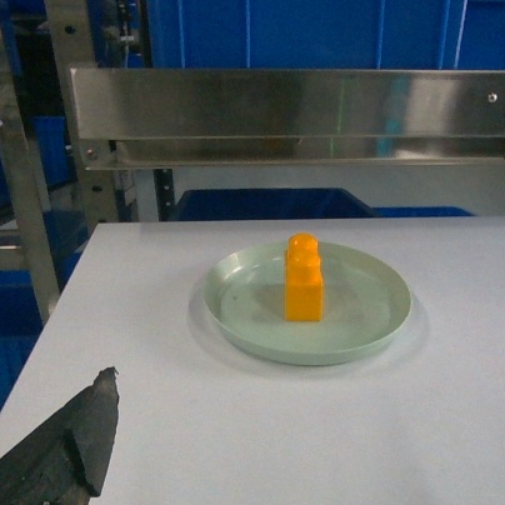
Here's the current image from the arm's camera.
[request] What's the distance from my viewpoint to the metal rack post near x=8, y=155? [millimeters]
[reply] 634
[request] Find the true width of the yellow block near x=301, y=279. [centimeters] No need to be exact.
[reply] 3
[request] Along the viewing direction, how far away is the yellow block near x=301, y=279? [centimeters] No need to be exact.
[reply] 39
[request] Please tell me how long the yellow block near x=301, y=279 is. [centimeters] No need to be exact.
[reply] 7
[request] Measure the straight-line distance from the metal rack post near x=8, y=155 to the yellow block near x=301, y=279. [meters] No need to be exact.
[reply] 0.46
